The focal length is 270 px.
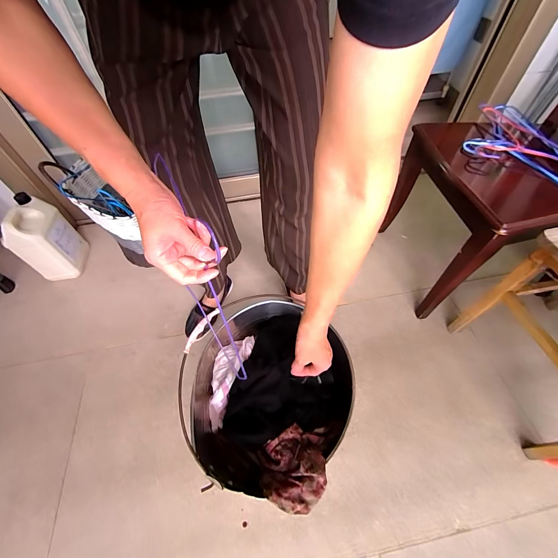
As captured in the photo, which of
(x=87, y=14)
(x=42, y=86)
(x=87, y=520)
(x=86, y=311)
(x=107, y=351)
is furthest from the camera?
(x=86, y=311)

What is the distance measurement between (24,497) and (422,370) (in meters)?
1.055

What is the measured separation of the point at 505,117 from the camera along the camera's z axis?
0.739 metres

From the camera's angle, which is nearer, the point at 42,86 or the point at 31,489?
the point at 42,86

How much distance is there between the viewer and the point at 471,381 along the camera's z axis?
0.782m

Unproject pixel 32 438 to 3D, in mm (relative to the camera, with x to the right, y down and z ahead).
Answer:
(-643, 417, 716)

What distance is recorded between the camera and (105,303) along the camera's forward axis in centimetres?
95.2

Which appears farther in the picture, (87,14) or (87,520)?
(87,520)

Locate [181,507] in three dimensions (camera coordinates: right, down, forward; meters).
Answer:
(-0.224, 0.523, 0.628)

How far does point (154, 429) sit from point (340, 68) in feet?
2.788

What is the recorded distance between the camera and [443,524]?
0.601 m

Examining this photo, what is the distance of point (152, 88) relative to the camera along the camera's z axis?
43.9 centimetres

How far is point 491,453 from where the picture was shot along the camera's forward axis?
26.85 inches

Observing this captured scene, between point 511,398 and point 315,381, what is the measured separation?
614 millimetres

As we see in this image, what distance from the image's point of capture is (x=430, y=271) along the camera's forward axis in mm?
977

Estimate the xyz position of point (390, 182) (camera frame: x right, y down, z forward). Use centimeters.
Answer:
(10.7, -9.3, 26.4)

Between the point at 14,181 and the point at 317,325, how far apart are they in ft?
3.802

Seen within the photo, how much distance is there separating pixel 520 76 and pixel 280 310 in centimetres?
124.6

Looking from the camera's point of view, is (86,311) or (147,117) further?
(86,311)

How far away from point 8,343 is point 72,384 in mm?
327

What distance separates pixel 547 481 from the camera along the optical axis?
639mm

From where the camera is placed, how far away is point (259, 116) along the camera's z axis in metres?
0.499

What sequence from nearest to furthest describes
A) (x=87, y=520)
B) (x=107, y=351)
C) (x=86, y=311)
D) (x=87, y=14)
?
1. (x=87, y=14)
2. (x=87, y=520)
3. (x=107, y=351)
4. (x=86, y=311)
